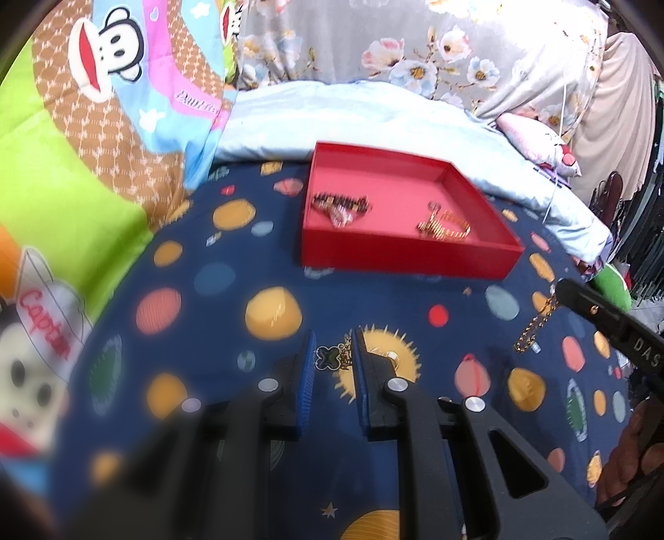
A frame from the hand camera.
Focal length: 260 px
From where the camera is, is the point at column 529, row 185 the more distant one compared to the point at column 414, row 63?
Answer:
no
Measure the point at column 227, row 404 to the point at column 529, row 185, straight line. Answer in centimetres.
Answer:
approximately 72.7 centimetres
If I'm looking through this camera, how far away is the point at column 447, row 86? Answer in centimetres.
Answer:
approximately 86.9 centimetres
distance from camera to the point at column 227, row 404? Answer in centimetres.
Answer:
approximately 6.4 centimetres
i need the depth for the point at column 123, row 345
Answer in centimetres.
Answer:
approximately 15.7 centimetres
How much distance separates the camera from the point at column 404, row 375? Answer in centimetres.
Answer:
approximately 17.7 centimetres
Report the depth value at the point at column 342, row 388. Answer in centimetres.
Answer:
approximately 16.7 centimetres
